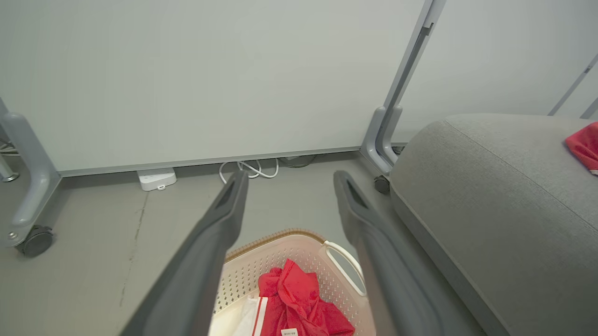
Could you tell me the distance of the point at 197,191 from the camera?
671 mm

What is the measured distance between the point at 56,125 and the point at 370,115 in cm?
84.8

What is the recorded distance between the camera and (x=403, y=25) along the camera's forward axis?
0.609 meters

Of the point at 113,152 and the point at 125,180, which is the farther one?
the point at 125,180

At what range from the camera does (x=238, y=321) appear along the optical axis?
1.393ft

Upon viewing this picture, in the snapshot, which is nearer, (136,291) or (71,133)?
(136,291)

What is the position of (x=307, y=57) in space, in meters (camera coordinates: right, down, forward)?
(0.022, -0.270, 0.578)

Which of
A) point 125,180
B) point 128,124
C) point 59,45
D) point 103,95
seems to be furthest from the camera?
point 125,180

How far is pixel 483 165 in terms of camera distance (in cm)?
42.1

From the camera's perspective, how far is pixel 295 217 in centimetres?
65.2

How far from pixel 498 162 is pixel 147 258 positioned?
742 millimetres

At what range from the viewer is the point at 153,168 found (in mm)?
631

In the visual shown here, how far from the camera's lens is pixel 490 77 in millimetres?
854

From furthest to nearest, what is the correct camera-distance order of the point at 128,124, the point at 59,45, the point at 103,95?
the point at 128,124 → the point at 103,95 → the point at 59,45

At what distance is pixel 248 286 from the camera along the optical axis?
446mm

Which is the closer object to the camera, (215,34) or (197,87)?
(215,34)

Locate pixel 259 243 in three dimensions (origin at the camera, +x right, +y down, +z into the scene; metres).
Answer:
(-0.069, 0.144, 0.398)

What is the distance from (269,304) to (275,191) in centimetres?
37.0

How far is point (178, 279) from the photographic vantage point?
57 mm

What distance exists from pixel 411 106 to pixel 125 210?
95.5 cm

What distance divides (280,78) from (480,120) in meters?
0.484

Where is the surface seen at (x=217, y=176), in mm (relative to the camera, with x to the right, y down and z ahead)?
(-261, 45, 735)

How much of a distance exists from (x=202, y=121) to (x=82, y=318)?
46.8cm
